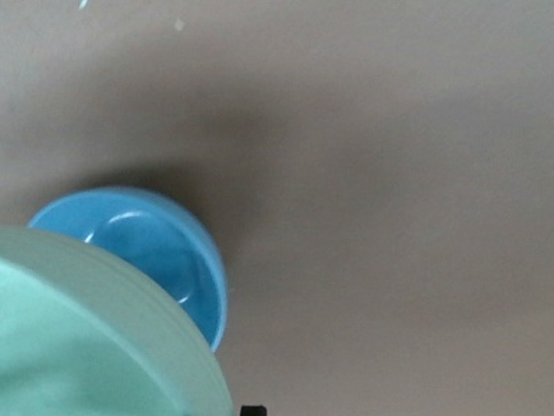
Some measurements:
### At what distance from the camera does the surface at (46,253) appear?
about 0.130 metres

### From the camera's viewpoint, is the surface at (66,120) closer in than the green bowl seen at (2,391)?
no

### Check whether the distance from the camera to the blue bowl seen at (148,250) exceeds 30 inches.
no

